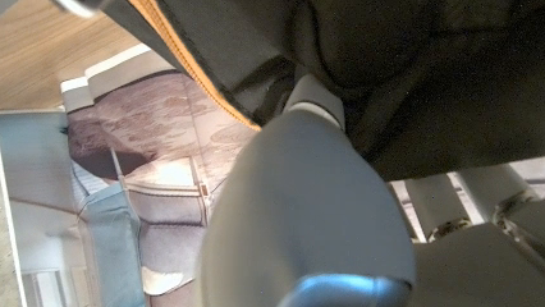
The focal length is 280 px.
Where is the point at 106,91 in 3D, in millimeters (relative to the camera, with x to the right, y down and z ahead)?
(-307, -106, 625)

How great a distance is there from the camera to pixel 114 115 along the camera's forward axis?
2.034ft

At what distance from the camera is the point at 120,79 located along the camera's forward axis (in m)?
0.603

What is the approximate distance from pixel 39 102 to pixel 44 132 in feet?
0.212

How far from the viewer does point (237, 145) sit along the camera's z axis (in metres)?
0.523

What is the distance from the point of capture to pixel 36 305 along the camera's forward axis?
29.51 inches

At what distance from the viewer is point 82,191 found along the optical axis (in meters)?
0.777

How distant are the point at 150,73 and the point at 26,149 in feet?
1.394

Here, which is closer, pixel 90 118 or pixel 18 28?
pixel 18 28

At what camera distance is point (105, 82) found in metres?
0.625

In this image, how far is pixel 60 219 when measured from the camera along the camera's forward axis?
0.801 meters

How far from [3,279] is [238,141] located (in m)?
0.720

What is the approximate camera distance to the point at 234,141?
1.720 feet

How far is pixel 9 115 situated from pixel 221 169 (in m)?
0.562

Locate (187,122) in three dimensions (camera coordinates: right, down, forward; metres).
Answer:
(-0.148, -0.050, 0.561)

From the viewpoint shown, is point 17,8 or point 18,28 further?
point 18,28

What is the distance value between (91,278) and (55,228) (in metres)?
0.138

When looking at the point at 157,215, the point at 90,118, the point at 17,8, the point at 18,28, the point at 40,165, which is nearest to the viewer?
the point at 17,8

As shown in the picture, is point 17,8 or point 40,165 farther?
point 40,165

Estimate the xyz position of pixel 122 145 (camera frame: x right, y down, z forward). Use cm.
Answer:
(-28.2, -1.2, 62.1)

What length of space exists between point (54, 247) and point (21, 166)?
0.186m

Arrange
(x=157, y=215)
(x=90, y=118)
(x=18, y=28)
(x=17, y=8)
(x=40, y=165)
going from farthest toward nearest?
(x=40, y=165)
(x=90, y=118)
(x=157, y=215)
(x=18, y=28)
(x=17, y=8)

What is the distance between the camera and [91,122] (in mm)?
676
